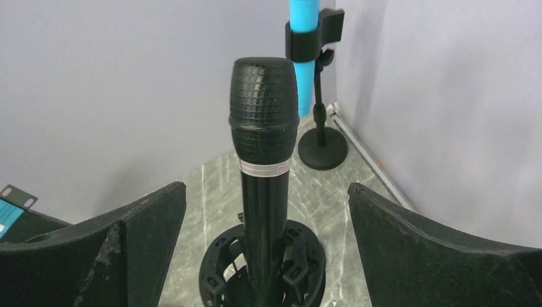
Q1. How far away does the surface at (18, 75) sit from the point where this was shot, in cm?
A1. 37.1

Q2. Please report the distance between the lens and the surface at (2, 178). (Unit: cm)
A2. 47.6

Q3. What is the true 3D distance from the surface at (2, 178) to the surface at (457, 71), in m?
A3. 0.711

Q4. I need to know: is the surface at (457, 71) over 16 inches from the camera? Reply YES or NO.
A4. NO

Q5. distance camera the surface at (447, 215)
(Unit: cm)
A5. 46.5

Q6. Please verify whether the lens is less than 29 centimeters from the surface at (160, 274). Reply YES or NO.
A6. YES

